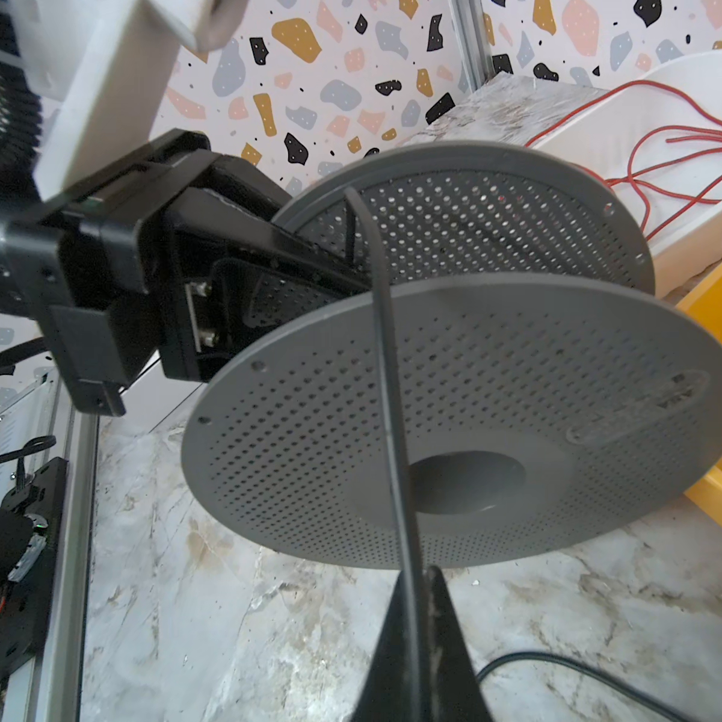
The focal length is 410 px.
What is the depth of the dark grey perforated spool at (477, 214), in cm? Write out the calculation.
True size: about 13.1 cm
Opposite edges: (283, 207), (633, 220)
Size in the image = sqrt((633 - 283)^2 + (220 - 207)^2) = 350 px
Depth = focal length * true size / size in the image = 410 * 13.1 / 350 = 15.3 cm
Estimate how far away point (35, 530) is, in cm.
37.4
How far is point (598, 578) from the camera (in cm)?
21.3
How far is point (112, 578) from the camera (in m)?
0.331
